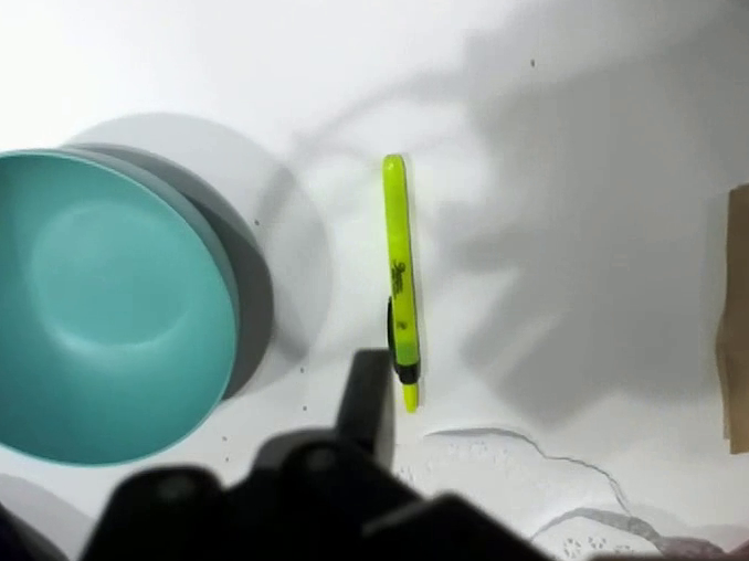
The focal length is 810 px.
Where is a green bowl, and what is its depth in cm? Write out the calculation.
Pixel: (65, 299)
Opposite edges: (62, 150), (62, 462)
Span in pixels = 462 - 150 = 312 px
True span: about 17.2 cm
Distance = focal length * true span / span in pixels = 810 * 17.2 / 312 = 44.7 cm
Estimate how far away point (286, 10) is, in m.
0.420
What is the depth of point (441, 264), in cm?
47.9
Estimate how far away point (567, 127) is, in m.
0.449
